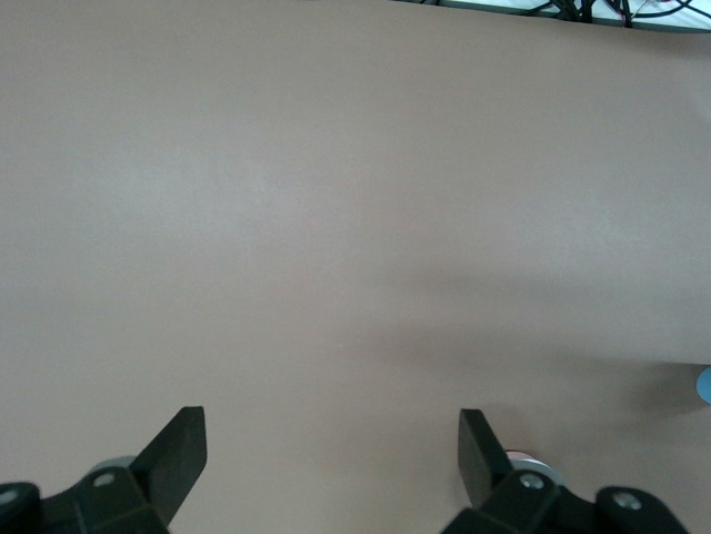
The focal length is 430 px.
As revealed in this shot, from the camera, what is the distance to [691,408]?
0.619m

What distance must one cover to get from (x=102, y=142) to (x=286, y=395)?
0.429 metres

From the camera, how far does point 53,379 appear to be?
605 millimetres

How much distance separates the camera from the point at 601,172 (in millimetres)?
593

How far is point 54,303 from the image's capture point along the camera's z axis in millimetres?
597

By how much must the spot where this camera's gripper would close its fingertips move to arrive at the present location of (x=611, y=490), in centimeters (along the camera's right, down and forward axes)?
(6.9, -1.1, -6.5)

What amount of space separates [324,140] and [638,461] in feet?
2.113

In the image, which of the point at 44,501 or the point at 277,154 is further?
the point at 277,154

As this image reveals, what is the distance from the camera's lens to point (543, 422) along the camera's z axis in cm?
61.8

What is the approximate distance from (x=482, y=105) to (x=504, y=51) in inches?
3.03

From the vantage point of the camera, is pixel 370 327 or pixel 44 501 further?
pixel 370 327

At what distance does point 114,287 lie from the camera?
597mm

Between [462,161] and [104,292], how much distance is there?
0.528 m

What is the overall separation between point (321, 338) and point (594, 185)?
0.436 meters

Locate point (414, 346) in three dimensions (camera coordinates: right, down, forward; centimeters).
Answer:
(7.9, 10.5, 60.8)

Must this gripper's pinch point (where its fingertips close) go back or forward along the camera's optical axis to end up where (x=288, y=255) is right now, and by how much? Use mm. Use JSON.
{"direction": "forward", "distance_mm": 432}

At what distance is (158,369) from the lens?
606 millimetres

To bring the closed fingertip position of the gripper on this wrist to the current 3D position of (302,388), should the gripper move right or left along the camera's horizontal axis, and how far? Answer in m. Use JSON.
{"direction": "left", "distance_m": 0.069}

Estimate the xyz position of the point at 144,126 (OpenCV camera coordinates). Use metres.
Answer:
(-0.291, -0.198, 0.581)

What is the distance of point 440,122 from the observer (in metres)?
0.585

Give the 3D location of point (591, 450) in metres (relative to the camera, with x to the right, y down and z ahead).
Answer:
(0.339, 0.259, 0.622)

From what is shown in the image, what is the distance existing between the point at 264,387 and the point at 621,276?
1.733ft

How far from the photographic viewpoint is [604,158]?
591 mm

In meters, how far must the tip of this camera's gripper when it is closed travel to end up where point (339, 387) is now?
0.458

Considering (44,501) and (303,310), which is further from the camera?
(303,310)
